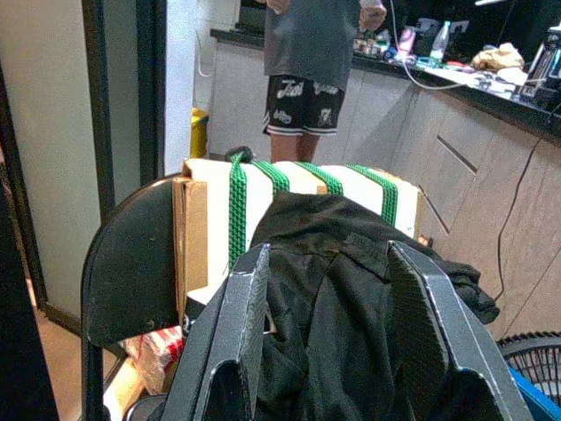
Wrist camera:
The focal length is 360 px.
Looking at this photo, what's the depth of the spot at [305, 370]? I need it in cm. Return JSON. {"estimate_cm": 22.3}
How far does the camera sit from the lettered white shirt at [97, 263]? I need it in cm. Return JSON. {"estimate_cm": null}
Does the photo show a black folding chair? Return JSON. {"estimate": true}
